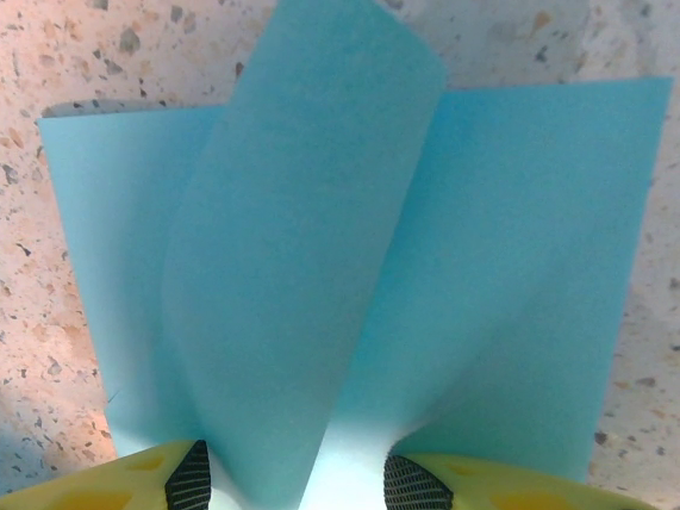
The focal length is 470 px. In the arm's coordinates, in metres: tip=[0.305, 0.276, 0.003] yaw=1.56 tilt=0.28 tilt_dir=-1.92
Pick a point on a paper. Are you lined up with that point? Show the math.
Paper: pixel (299, 237)
Going straight down, the gripper lands at: (308, 459)
Error right in the image: about 0.000 m
Error up in the image: about 0.046 m
Image right, in the arm's axes = (cos(yaw), sin(yaw)) = (cos(1.56), sin(1.56)) = (0.011, 1.000)
Image up, in the arm's axes = (-sin(yaw), cos(yaw)) = (-1.000, 0.011)
Move = error right * image right + error up * image up = 0.000 * (0.011, 1.000) + 0.046 * (-1.000, 0.011) = (-0.046, 0.001) m
New position = tip + move = (0.305, 0.276) + (-0.046, 0.001) = (0.259, 0.277) m
Distance to move = sqrt((-0.046)^2 + 0.001^2) = 0.046 m
Lined up (within 0.02 m)? 0.046 >= 0.02, so no
